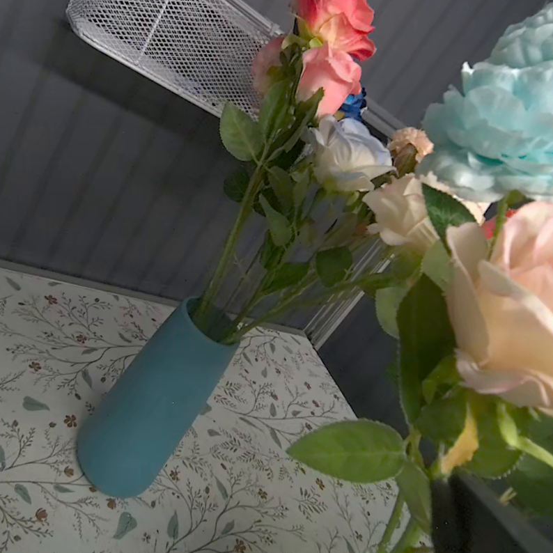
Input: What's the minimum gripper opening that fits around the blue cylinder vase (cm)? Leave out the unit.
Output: 8.4
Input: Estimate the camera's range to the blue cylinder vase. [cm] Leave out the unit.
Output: 47.1
